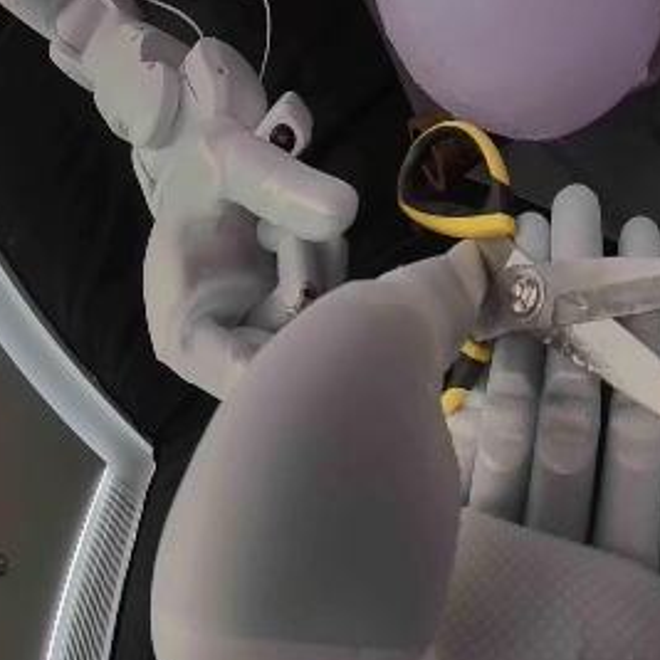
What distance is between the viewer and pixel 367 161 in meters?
1.203

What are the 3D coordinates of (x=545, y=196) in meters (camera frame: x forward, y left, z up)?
(0.291, -0.221, 0.117)

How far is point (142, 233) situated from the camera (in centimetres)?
119.6

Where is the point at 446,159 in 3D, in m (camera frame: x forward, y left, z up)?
(0.335, -0.123, 0.153)

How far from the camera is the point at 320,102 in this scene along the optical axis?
1.093m

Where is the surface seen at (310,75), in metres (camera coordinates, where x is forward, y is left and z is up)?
(1.053, 0.094, 0.707)

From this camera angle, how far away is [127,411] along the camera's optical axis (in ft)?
4.886

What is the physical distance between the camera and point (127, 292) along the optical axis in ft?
4.180

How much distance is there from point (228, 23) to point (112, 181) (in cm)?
61.3

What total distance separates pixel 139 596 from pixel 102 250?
1039mm

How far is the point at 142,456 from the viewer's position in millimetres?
1516

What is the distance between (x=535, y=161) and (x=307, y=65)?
1.000m

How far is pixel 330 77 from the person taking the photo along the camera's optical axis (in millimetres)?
1063

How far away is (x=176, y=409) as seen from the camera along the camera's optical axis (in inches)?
59.88

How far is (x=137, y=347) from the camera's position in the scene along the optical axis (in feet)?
4.495

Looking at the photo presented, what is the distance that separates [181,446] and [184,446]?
2.7 cm
